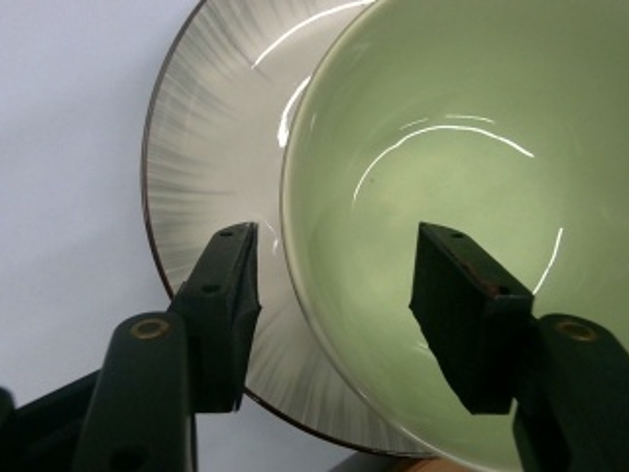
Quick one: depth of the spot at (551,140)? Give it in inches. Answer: 6 in
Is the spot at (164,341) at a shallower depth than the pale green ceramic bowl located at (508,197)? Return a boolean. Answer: true
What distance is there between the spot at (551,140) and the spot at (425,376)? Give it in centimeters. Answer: 9 cm
